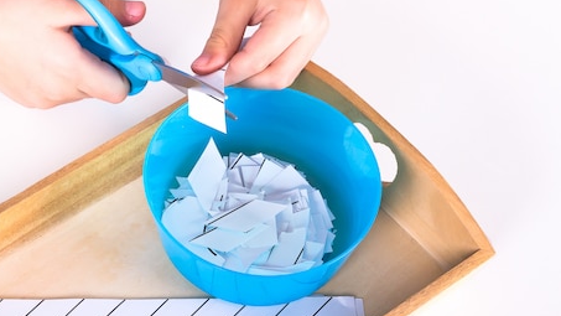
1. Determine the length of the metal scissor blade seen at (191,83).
approximately 5.2 cm
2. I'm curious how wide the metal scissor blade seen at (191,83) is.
approximately 1.0 cm
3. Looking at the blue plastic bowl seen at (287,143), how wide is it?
approximately 12.9 cm
